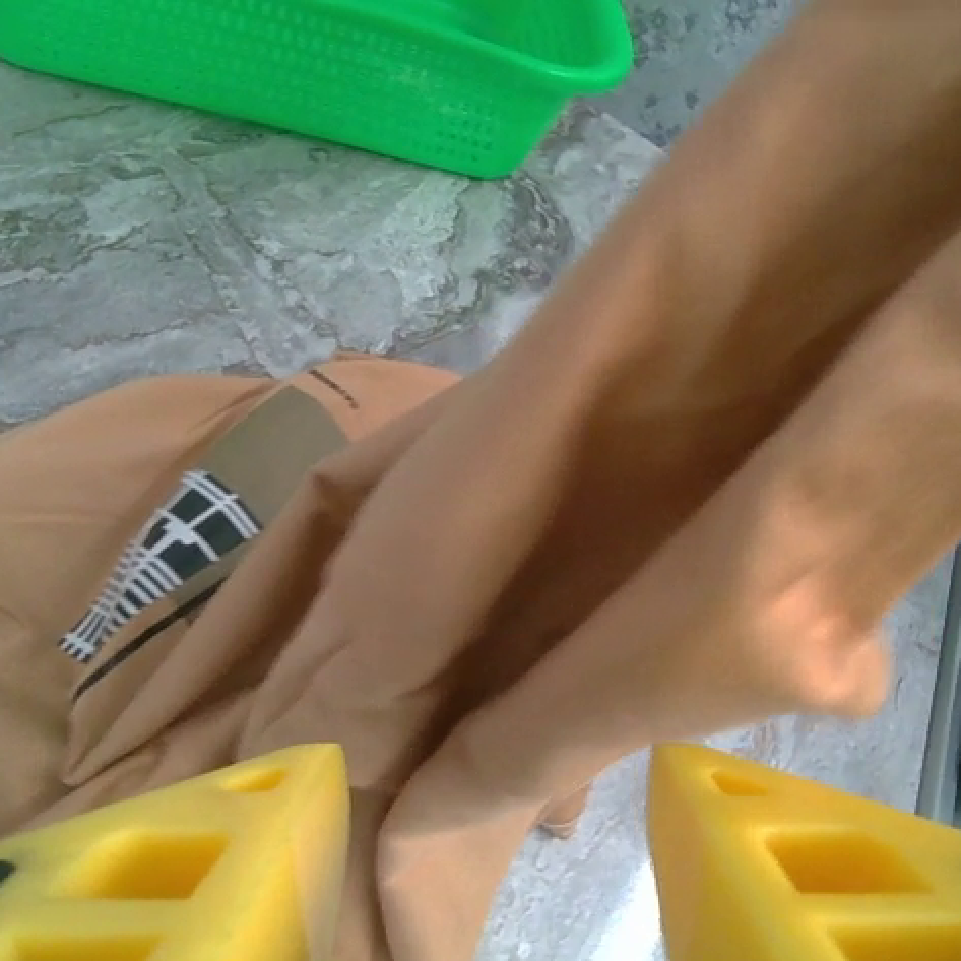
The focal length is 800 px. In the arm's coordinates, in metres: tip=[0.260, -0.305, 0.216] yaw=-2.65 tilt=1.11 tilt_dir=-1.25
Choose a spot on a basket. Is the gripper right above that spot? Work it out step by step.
Basket: at (456, 86)
Where the gripper would land: (291, 959)
Offset right in the image ~ 0.017 m
Offset up in the image ~ 0.390 m
Image right, in the arm's axes = (cos(yaw), sin(yaw)) = (cos(-2.65), sin(-2.65)) = (-0.882, -0.472)
Image up, in the arm's axes = (-sin(yaw), cos(yaw)) = (0.472, -0.882)
Move = offset right * image right + offset up * image up = 0.017 * (-0.882, -0.472) + 0.390 * (0.472, -0.882) = (0.169, -0.352) m
New position = tip + move = (0.260, -0.305) + (0.169, -0.352) = (0.429, -0.657) m
Length of the move = sqrt(0.169**2 + (-0.352)**2) = 0.390 m
Lined up (within 0.02 m)? 0.390 >= 0.02, so no
